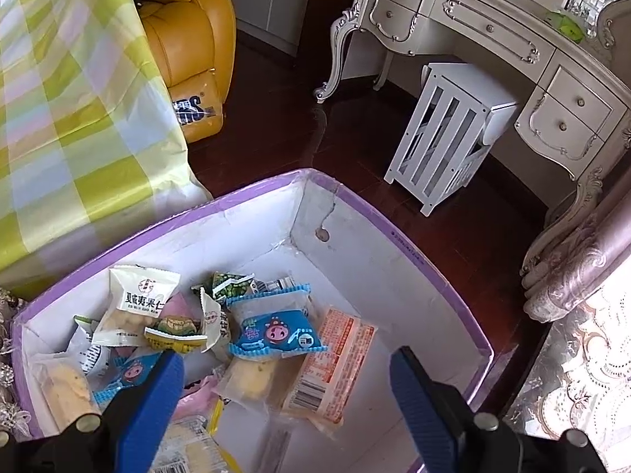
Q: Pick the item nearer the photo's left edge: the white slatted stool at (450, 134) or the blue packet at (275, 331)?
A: the blue packet
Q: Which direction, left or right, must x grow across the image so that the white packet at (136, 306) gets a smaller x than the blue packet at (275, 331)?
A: right
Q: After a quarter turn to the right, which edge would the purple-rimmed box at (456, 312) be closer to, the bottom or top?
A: bottom
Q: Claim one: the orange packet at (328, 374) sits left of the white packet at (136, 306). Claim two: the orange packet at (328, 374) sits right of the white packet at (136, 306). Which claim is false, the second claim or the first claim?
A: the first claim
